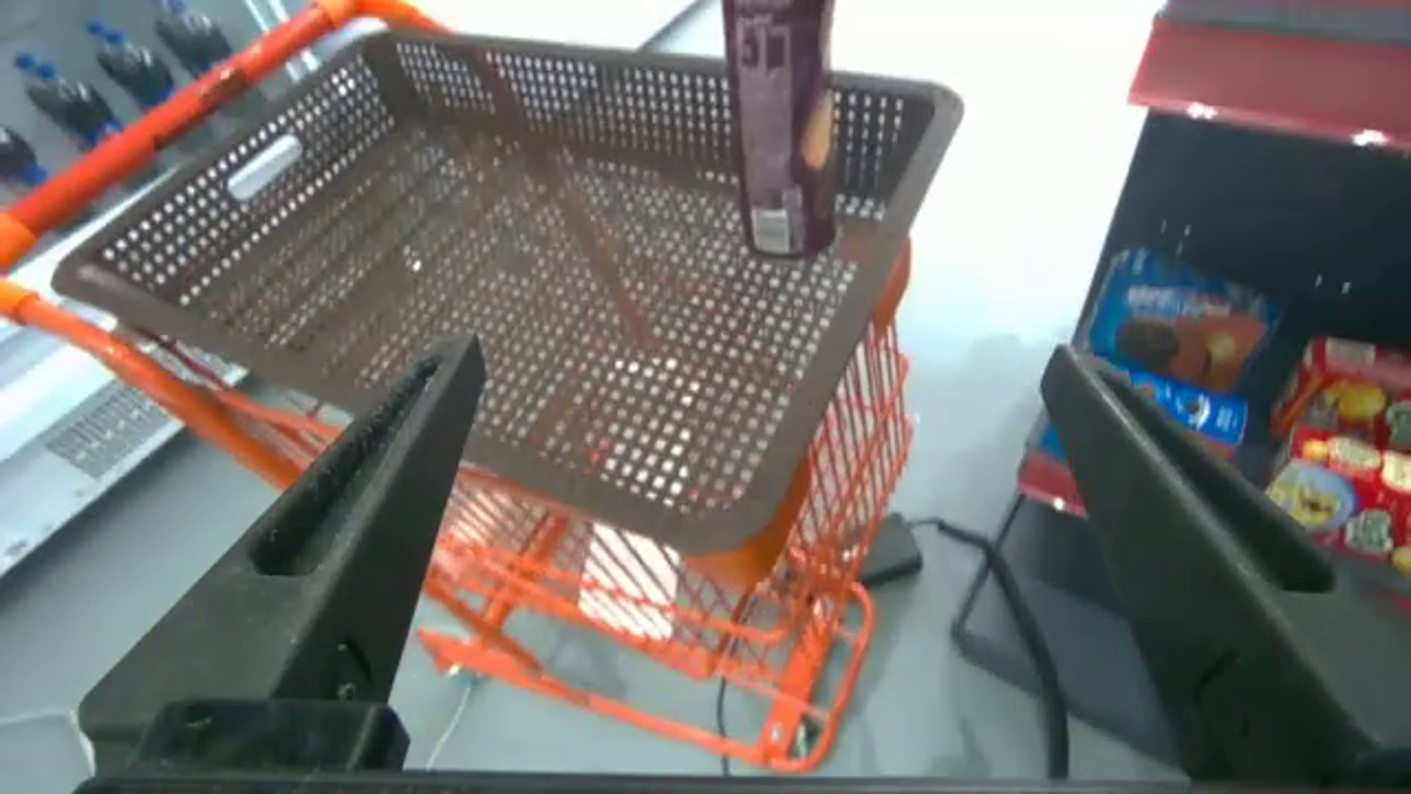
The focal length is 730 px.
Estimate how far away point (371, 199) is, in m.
0.60
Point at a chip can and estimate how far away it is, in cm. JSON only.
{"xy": [777, 133], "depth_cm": 41.3}
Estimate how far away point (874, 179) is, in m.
0.52
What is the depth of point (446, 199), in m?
0.60
